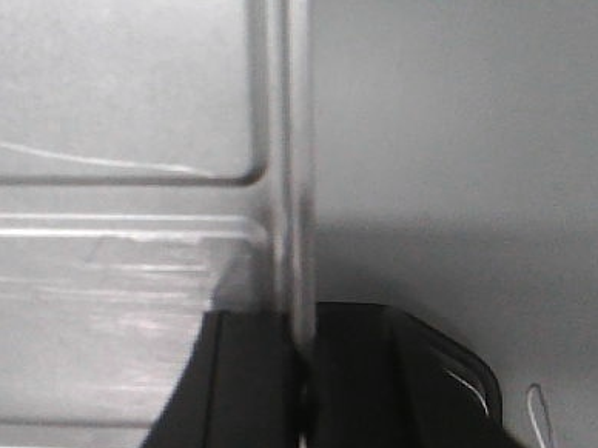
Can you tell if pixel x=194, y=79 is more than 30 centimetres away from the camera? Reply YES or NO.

NO

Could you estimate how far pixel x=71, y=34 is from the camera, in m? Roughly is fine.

0.12 metres

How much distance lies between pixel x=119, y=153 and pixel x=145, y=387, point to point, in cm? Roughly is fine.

4 centimetres

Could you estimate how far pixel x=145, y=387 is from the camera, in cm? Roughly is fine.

14 centimetres

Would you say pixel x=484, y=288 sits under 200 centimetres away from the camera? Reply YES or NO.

YES

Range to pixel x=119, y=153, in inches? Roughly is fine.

5 inches

